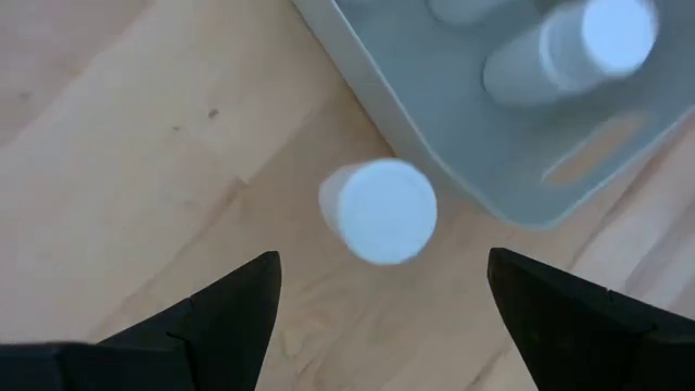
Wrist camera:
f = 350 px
**Question:** What's the actual width across the round cap @ <387, 200>? Reply in plain English.
**Answer:** Something like 0.036 metres.

**Question:** Which of the bottle @ <588, 47> and the round cap @ <387, 200> is at the front, depth-wise? Reply in plain English.
**Answer:** It looks like the round cap is nearer.

**Question:** The round cap @ <387, 200> is how far from the bottle @ <588, 47>? Reply in plain English.
**Answer:** It comes to 0.110 metres.

